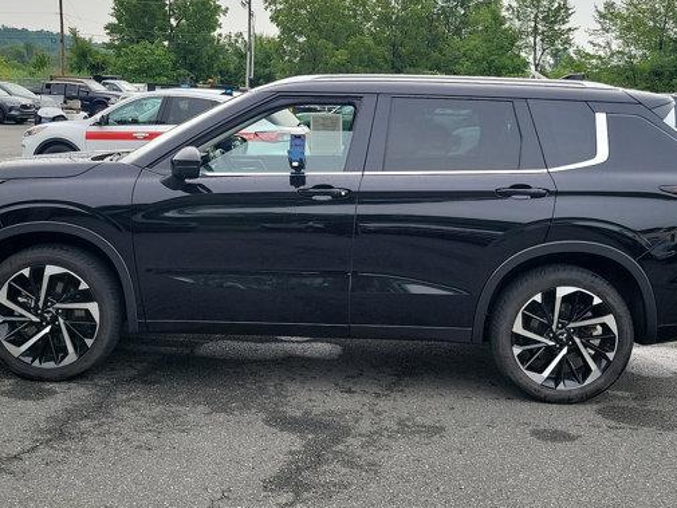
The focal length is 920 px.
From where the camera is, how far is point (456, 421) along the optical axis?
190 inches

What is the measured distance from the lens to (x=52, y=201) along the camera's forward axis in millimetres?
5101

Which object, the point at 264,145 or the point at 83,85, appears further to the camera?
the point at 83,85

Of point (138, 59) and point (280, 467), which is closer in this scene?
point (280, 467)

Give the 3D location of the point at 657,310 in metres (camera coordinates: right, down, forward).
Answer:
(1.76, 0.31, 5.10)

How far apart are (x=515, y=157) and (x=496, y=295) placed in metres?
0.78

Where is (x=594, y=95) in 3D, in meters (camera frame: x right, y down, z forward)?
(1.44, -0.89, 5.18)

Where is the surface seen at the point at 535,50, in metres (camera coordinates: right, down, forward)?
(14.44, -14.93, 67.44)

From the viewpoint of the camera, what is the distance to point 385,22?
7366cm

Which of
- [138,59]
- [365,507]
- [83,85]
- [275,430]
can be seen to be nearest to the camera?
[365,507]

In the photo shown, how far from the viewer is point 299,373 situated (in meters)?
5.62

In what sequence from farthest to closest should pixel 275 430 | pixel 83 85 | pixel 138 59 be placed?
1. pixel 138 59
2. pixel 83 85
3. pixel 275 430

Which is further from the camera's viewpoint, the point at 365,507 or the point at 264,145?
the point at 264,145

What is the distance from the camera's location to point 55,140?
568 inches

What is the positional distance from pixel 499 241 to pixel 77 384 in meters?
2.51

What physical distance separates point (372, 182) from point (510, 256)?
2.80 ft

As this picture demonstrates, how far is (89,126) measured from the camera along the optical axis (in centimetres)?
1417

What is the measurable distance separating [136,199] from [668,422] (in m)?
3.12

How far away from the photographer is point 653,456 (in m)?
4.40

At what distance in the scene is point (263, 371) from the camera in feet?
18.4

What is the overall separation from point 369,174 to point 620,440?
6.22 feet

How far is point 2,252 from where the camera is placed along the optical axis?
526 centimetres

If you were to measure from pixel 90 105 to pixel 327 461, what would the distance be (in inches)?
1476
